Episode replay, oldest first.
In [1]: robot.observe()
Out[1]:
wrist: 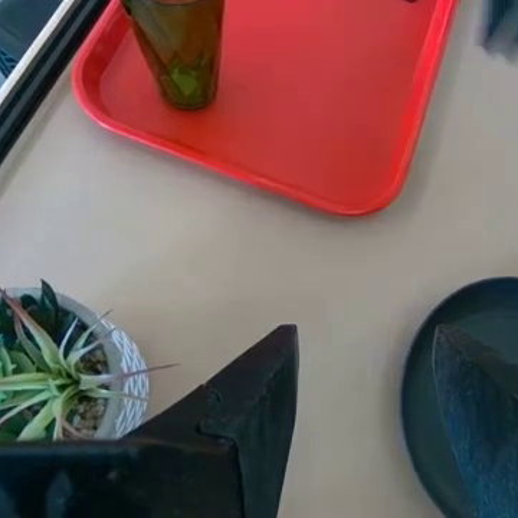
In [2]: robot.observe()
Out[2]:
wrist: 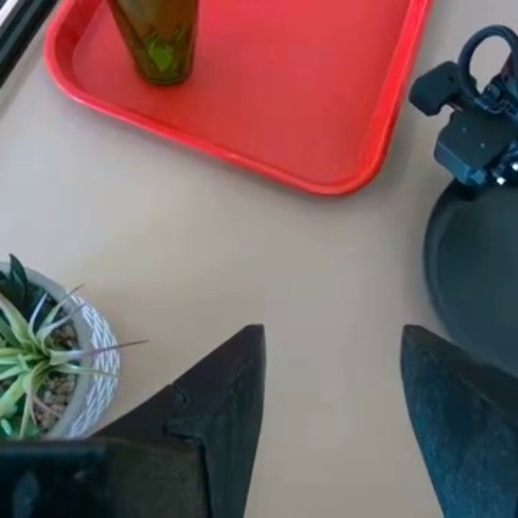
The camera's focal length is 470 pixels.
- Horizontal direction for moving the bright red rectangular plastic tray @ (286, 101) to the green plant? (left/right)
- Left.
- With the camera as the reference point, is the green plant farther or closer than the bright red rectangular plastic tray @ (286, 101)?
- Closer.
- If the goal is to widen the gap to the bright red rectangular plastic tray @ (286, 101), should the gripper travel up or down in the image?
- Down.
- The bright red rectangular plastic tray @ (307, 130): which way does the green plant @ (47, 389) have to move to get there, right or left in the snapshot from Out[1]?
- Right.
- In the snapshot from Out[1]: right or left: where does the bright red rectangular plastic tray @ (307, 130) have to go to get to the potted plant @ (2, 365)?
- Left.
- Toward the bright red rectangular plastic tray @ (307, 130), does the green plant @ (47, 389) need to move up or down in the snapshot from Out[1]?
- Up.
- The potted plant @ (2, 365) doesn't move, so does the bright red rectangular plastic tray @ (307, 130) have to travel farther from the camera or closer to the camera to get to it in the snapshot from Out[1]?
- Closer.
